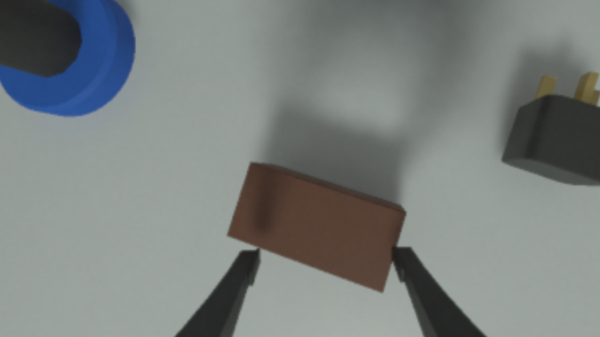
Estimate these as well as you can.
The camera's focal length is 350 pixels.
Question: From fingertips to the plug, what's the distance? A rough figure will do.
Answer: about 119 millimetres

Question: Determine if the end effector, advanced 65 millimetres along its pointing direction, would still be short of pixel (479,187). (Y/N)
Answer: N

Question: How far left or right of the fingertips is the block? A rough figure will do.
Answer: left 3 millimetres

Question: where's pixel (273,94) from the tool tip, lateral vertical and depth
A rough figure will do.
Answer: left 32 millimetres, up 65 millimetres, forward 79 millimetres

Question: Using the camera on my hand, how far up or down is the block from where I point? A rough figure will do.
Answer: up 9 millimetres

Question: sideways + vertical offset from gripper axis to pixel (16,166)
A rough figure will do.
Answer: left 211 millimetres, up 15 millimetres

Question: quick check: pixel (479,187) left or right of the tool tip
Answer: right

